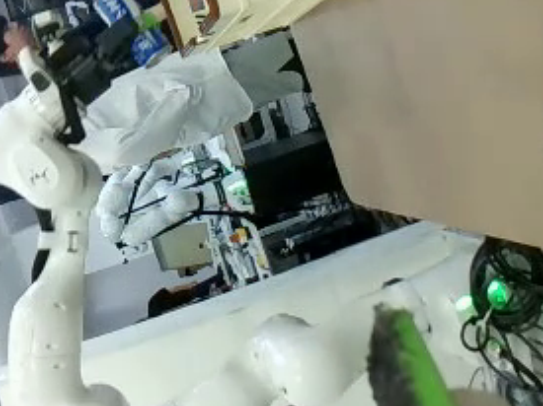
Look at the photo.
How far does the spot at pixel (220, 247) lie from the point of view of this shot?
~3740 millimeters

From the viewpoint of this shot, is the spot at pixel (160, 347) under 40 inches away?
No

